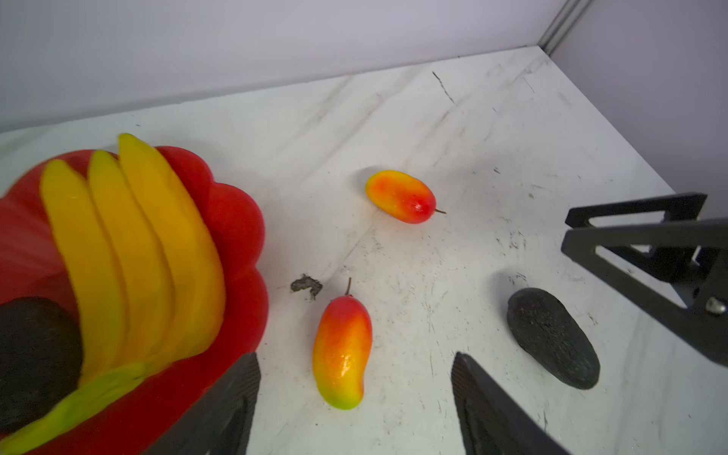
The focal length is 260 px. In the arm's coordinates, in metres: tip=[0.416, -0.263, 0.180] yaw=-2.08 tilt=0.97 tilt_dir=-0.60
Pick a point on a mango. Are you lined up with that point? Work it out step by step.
Mango: at (342, 351)
Spot straight below the gripper: (336, 373)
Gap right in the picture ≈ 0.004 m
Gap up in the picture ≈ 0.015 m
Picture right, in the arm's axes = (cos(yaw), sin(yaw)) = (cos(-2.08), sin(-2.08)) = (-0.487, -0.873)
Picture up, in the arm's axes = (-sin(yaw), cos(yaw)) = (0.873, -0.487)
Move = gap right * picture right + gap up * picture up = 0.004 * (-0.487, -0.873) + 0.015 * (0.873, -0.487) = (0.011, -0.011) m
New position = tip + move = (0.416, -0.263) + (0.011, -0.011) = (0.427, -0.274) m
Distance to move = sqrt(0.011^2 + (-0.011)^2) = 0.016 m
Lined up (within 0.02 m)? 0.016 < 0.02, so yes
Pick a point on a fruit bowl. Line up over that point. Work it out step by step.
Fruit bowl: at (236, 220)
Spot straight below the gripper: (336, 373)
Gap right in the picture ≈ -0.098 m
Gap up in the picture ≈ 0.120 m
Picture right, in the arm's axes = (cos(yaw), sin(yaw)) = (cos(-2.08), sin(-2.08)) = (-0.487, -0.873)
Picture up, in the arm's axes = (-sin(yaw), cos(yaw)) = (0.873, -0.487)
Move = gap right * picture right + gap up * picture up = -0.098 * (-0.487, -0.873) + 0.120 * (0.873, -0.487) = (0.152, 0.027) m
New position = tip + move = (0.416, -0.263) + (0.152, 0.027) = (0.568, -0.236) m
Distance to move = sqrt(0.152^2 + 0.027^2) = 0.154 m
Lined up before moving (within 0.02 m)? 0.154 >= 0.02, so no
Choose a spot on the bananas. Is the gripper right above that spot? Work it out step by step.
Bananas: at (137, 243)
Spot straight below the gripper: (336, 373)
Gap right in the picture ≈ -0.172 m
Gap up in the picture ≈ 0.092 m
Picture right, in the arm's axes = (cos(yaw), sin(yaw)) = (cos(-2.08), sin(-2.08)) = (-0.487, -0.873)
Picture up, in the arm's axes = (-sin(yaw), cos(yaw)) = (0.873, -0.487)
Move = gap right * picture right + gap up * picture up = -0.172 * (-0.487, -0.873) + 0.092 * (0.873, -0.487) = (0.164, 0.105) m
New position = tip + move = (0.416, -0.263) + (0.164, 0.105) = (0.580, -0.158) m
Distance to move = sqrt(0.164^2 + 0.105^2) = 0.195 m
Lined up (within 0.02 m)? 0.195 >= 0.02, so no
